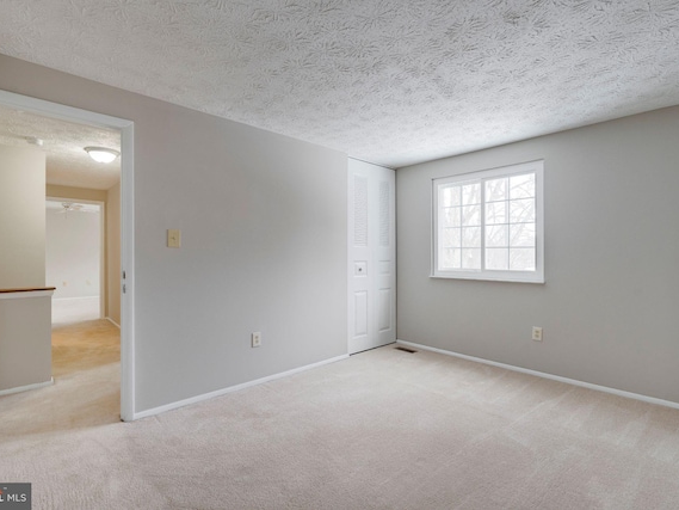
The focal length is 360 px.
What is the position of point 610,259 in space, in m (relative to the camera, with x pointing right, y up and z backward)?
(2.30, -0.04, -3.10)

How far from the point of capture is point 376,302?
14.8ft

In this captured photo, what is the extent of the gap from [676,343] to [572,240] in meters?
1.06

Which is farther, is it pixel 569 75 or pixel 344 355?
pixel 344 355

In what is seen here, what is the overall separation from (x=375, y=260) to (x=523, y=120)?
216 centimetres

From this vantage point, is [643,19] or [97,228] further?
[97,228]

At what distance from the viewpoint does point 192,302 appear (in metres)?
2.80

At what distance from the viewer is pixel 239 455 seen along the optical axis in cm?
208

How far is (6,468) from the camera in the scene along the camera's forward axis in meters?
1.90

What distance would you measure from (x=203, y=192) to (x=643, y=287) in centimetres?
363

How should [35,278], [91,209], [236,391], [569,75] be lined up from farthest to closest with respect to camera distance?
[91,209] → [35,278] → [236,391] → [569,75]

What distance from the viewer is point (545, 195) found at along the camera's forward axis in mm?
3475

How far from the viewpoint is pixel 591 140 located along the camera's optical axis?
320 centimetres

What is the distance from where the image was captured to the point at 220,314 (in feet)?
9.76

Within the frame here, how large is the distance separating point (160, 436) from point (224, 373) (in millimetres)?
770

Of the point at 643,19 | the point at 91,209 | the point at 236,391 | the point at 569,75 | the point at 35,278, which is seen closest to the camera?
the point at 643,19

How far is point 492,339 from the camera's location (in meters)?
3.84

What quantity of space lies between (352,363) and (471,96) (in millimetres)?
2735

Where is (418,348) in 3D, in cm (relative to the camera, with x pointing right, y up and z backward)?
(97, -115, -447)

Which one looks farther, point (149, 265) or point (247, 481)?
point (149, 265)

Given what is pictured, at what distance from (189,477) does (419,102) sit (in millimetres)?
2806

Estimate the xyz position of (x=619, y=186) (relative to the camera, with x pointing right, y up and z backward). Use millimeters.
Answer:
(2336, 567, -3053)

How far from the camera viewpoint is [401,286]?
15.5ft
